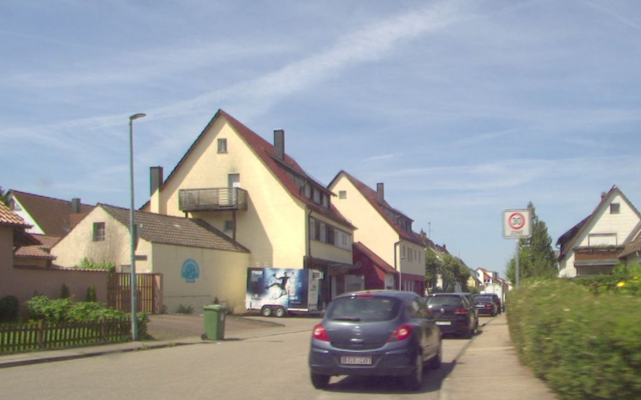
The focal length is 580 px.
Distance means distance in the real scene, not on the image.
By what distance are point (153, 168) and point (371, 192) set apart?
25534 millimetres

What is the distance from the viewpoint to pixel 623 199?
4267 cm

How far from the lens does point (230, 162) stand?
123 feet

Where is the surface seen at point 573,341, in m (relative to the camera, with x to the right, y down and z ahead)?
(2.64, 1.42, 5.69)

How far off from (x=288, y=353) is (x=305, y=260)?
20661 mm

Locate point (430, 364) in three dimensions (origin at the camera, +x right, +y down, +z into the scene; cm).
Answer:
(207, 298, 1055)

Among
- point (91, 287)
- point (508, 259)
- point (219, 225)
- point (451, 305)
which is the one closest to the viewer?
point (451, 305)

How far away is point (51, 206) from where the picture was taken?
65307 millimetres

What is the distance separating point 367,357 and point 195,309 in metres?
24.1

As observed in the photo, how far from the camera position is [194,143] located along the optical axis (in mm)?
37759

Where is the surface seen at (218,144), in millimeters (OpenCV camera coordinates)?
(-6125, -3178, 37741)

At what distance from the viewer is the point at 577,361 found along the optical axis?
561cm

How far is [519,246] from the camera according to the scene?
4298 cm

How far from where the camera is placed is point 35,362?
1302 centimetres

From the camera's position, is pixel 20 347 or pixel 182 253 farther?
pixel 182 253

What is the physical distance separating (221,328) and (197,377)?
28.4ft

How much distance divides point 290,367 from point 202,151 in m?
27.9

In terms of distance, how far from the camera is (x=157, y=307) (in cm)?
2742

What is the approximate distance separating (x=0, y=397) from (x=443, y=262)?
66925 mm

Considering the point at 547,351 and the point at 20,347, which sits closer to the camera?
the point at 547,351

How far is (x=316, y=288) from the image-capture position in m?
33.4

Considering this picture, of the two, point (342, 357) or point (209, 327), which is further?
point (209, 327)

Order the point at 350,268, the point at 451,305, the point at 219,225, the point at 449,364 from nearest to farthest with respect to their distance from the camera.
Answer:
the point at 449,364
the point at 451,305
the point at 219,225
the point at 350,268
